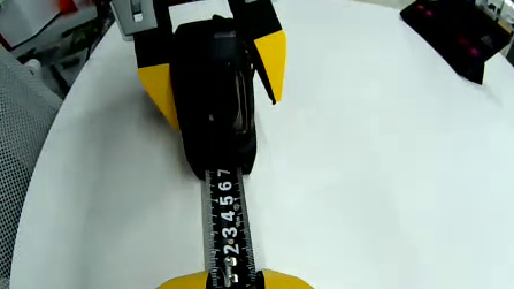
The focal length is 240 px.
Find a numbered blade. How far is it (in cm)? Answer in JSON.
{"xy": [230, 260], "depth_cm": 11.9}
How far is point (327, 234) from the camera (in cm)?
13.8
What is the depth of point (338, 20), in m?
0.327
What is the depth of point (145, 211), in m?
0.155
